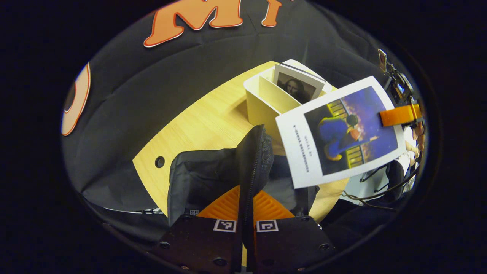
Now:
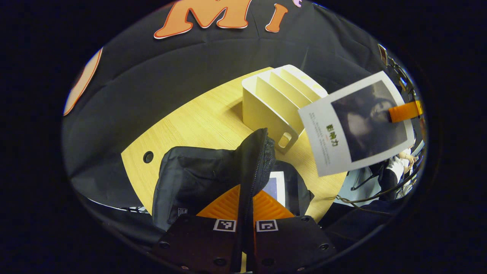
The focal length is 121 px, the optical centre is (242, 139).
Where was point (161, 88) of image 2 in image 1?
[164, 94]
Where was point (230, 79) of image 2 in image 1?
[233, 77]
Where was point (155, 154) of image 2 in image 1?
[165, 159]
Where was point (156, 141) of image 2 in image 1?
[165, 145]
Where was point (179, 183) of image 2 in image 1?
[191, 185]
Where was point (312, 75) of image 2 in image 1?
[315, 67]
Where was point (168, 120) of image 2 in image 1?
[174, 123]
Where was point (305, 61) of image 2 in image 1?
[306, 54]
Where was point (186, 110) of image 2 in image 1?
[191, 113]
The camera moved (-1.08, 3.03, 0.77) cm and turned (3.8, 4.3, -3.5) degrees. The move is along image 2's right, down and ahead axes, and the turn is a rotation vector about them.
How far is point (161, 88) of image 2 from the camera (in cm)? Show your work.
Same point in image 1: (164, 94)
Lens distortion: too large to triangulate
Depth by eye ~ 35.5 cm
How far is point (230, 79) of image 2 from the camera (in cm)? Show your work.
Same point in image 1: (233, 77)
Lens distortion: too large to triangulate
Depth by eye ~ 62.9 cm
